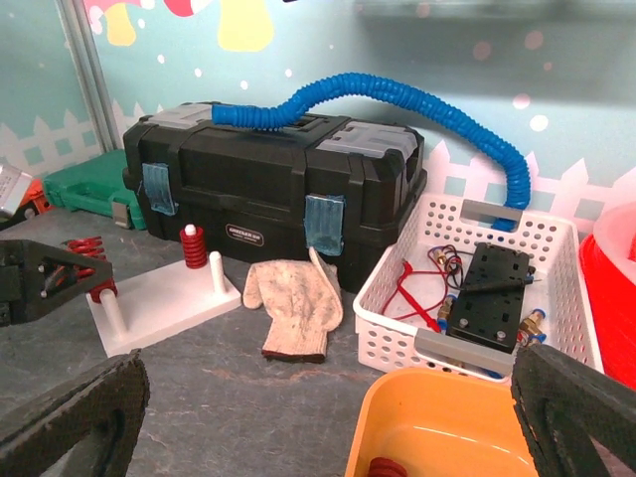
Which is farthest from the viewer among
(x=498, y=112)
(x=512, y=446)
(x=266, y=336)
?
(x=498, y=112)

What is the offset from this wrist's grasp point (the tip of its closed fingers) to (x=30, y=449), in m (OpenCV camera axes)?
(-0.047, 0.002, -0.033)

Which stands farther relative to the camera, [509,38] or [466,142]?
[466,142]

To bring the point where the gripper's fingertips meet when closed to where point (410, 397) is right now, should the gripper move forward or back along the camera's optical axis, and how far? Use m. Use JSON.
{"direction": "forward", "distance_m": 0.230}

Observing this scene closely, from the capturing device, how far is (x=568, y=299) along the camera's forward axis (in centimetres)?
40.6

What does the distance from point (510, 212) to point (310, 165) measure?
292mm

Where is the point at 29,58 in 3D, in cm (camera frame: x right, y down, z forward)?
(-49.5, -30.9, 66.1)

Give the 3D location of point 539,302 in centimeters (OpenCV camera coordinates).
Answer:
(28.2, 8.3, 48.1)

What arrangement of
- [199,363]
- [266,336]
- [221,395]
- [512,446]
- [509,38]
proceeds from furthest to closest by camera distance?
1. [509,38]
2. [266,336]
3. [199,363]
4. [221,395]
5. [512,446]

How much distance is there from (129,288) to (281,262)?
0.652ft

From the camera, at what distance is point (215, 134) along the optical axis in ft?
1.613

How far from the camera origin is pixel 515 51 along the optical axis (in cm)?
47.0

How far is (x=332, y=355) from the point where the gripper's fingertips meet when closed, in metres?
0.331

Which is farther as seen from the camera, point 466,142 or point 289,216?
point 466,142

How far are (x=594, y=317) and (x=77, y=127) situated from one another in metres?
0.892

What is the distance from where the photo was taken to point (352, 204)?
1.363 ft

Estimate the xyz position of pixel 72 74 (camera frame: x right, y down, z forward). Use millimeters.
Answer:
(-463, -310, 727)

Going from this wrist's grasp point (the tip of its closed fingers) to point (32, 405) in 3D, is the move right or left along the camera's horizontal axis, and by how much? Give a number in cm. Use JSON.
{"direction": "left", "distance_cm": 5.1}

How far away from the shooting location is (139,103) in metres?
0.751

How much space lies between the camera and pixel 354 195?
41.0cm

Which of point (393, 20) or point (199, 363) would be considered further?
point (393, 20)

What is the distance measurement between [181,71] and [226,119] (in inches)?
11.03

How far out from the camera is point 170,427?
1.123 ft

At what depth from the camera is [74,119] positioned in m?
0.751

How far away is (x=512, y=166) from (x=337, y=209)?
0.818 ft

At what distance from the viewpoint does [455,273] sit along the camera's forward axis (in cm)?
52.4

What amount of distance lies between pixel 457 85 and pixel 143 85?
1.855ft
